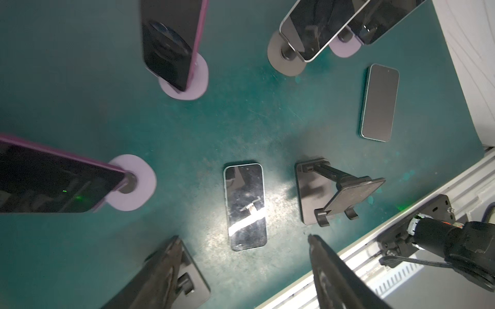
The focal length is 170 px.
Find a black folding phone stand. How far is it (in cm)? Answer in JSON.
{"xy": [315, 173], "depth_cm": 33.6}
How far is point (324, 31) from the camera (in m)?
0.249
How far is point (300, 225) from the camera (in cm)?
34.2
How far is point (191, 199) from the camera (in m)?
0.306
